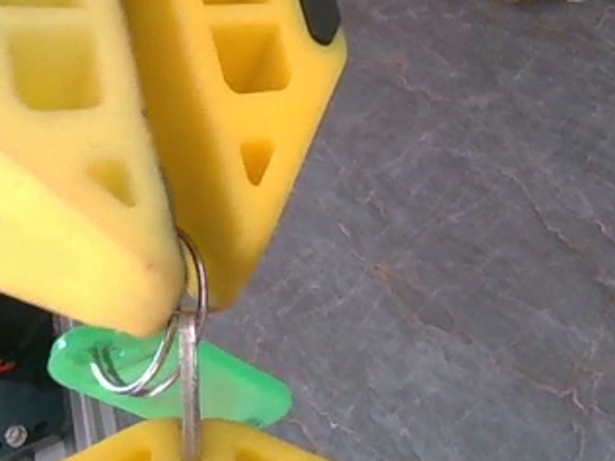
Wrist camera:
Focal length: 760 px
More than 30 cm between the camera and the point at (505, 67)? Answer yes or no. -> yes
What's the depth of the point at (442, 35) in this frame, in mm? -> That's 578 mm.
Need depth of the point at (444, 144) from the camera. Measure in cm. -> Around 52.0 cm.
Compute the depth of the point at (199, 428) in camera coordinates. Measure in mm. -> I'd say 84 mm.
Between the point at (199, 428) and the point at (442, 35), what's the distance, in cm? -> About 53.3 cm, straight-line.
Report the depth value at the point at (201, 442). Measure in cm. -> Close to 8.4 cm.
